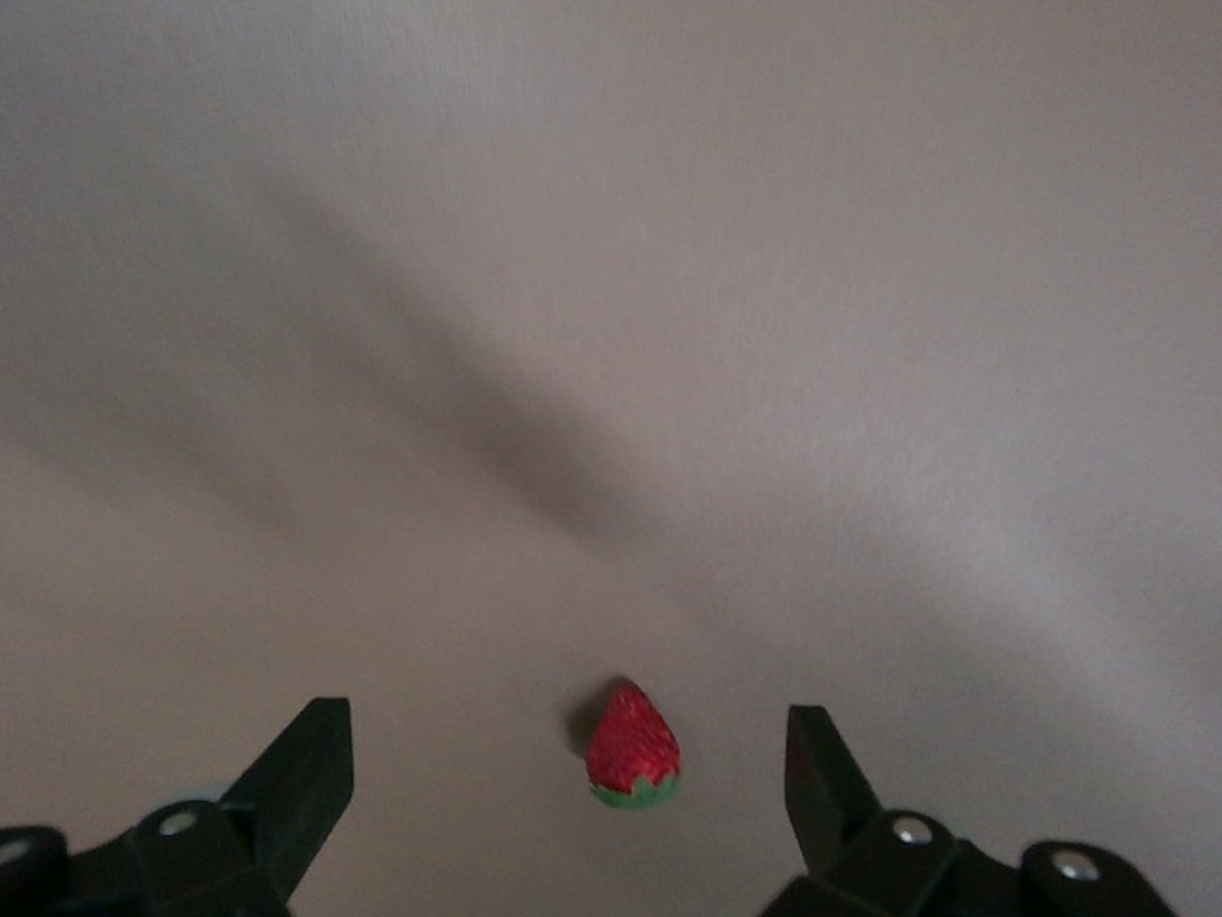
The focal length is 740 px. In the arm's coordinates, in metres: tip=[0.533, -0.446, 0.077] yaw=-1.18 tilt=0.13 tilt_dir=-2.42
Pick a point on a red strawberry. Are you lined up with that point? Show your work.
Red strawberry: at (634, 749)
Spot straight below the gripper: (574, 605)
Gap right in the picture ≈ 0.018 m
Gap up in the picture ≈ -0.041 m
Picture right, in the arm's axes = (cos(yaw), sin(yaw)) = (cos(-1.18), sin(-1.18)) = (0.381, -0.925)
Picture up, in the arm's axes = (-sin(yaw), cos(yaw)) = (0.925, 0.381)
Move = gap right × picture right + gap up × picture up = 0.018 × (0.381, -0.925) + (-0.041) × (0.925, 0.381) = (-0.031, -0.032) m
New position = tip + move = (0.533, -0.446) + (-0.031, -0.032) = (0.502, -0.478) m
Length of the move = √((-0.031)² + (-0.032)²) = 0.045 m
Lined up (within 0.02 m)? 0.045 ≥ 0.02, so no
